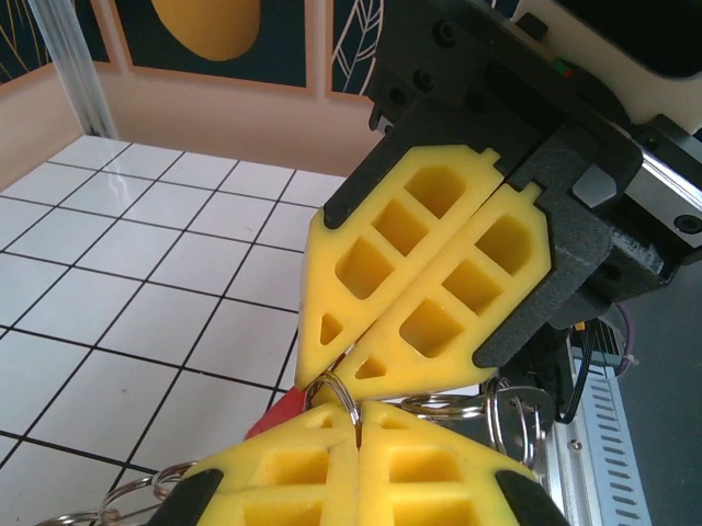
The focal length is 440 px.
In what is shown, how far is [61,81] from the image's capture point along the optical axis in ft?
2.441

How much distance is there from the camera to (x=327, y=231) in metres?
0.096

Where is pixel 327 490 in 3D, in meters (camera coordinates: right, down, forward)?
(-0.003, 0.031, 0.060)

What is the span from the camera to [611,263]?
11.9 centimetres

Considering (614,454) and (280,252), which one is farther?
(280,252)

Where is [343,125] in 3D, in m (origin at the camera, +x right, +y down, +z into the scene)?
(-0.008, -0.233, 0.721)

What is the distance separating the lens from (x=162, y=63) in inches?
28.43

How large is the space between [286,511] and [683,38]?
0.104m

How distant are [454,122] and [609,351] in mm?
478

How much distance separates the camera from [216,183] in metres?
0.679

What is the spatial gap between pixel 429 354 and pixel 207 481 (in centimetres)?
5.4

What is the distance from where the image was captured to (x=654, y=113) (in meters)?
0.103

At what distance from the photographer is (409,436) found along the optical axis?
0.244ft

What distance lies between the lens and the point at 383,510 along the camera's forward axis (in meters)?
0.056

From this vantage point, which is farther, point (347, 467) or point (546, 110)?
point (546, 110)

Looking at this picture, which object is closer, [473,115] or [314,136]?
[473,115]

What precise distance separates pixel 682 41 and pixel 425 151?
5.0cm

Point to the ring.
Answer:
(344, 391)
